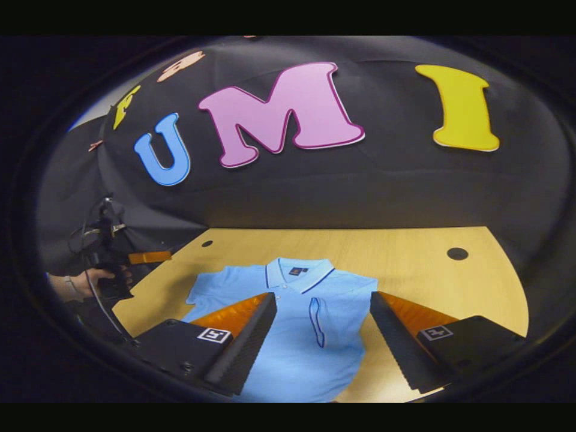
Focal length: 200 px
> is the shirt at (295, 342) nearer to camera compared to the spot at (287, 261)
yep
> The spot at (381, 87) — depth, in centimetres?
28.3 centimetres
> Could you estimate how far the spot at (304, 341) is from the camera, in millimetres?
289 millimetres
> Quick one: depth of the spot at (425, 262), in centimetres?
37.8 centimetres
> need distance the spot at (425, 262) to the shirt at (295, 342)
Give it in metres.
0.374 metres
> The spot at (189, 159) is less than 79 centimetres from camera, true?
yep
